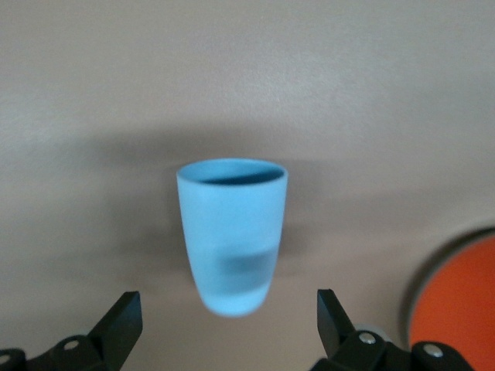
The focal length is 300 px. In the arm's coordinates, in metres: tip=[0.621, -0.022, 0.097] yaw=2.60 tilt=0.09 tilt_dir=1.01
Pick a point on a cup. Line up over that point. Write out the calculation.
Cup: pixel (230, 197)
Where the gripper would land: (232, 265)
Offset right in the picture ≈ 0.000 m
Offset up in the picture ≈ 0.047 m
Picture right, in the arm's axes = (cos(yaw), sin(yaw)) = (cos(2.60), sin(2.60)) = (-0.857, 0.516)
Picture up, in the arm's axes = (-sin(yaw), cos(yaw)) = (-0.516, -0.857)
Move = offset right × picture right + offset up × picture up = 0.000 × (-0.857, 0.516) + 0.047 × (-0.516, -0.857) = (-0.024, -0.040) m
Goal = tip + move = (0.621, -0.022) + (-0.024, -0.040) = (0.597, -0.062) m
Length of the move = √((-0.024)² + (-0.040)²) = 0.047 m
Lined up before the move (within 0.02 m)? 0.047 ≥ 0.02, so no
